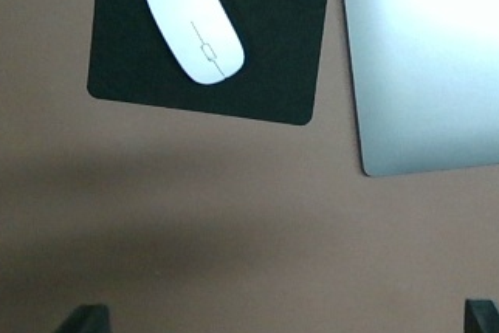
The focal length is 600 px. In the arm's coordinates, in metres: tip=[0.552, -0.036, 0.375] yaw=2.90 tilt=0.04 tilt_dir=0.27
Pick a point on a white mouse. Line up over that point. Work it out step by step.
White mouse: pixel (188, 11)
Spot straight below the gripper: (332, 112)
Gap right in the picture ≈ -0.120 m
Gap up in the picture ≈ 0.092 m
Picture right, in the arm's axes = (cos(yaw), sin(yaw)) = (cos(2.90), sin(2.90)) = (-0.971, 0.239)
Picture up, in the arm's axes = (-sin(yaw), cos(yaw)) = (-0.239, -0.971)
Move = gap right × picture right + gap up × picture up = -0.120 × (-0.971, 0.239) + 0.092 × (-0.239, -0.971) = (0.095, -0.118) m
New position = tip + move = (0.552, -0.036) + (0.095, -0.118) = (0.647, -0.154) m
Distance to move = √(0.095² + (-0.118)²) = 0.151 m
Lined up to begin with (within 0.02 m)? 0.151 ≥ 0.02, so no
